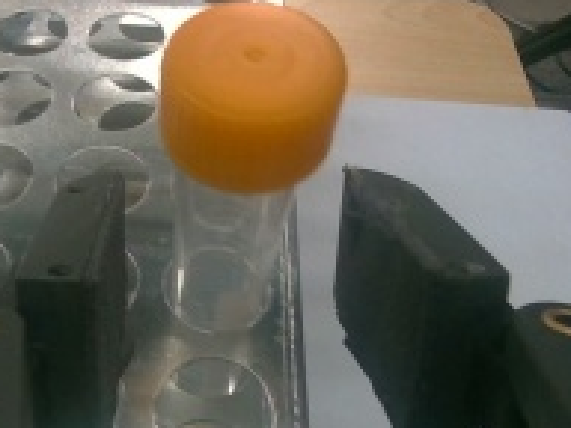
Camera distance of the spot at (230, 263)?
In camera coordinates, the spot at (230, 263) has a depth of 8 centimetres.

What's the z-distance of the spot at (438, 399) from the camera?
Relative to the camera, the spot at (438, 399) sits at a depth of 8 centimetres.

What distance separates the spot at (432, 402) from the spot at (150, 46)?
The straight-line distance between the spot at (432, 402) and the spot at (150, 46) is 11 centimetres.

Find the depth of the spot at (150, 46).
The camera is separated from the spot at (150, 46) by 16 centimetres.

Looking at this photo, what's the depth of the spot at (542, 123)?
The camera sees the spot at (542, 123) at a depth of 27 centimetres.

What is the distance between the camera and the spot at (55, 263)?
Relative to the camera, the spot at (55, 263) sits at a depth of 7 centimetres.

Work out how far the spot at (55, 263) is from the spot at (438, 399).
The estimated distance from the spot at (438, 399) to the spot at (55, 263) is 5 centimetres.

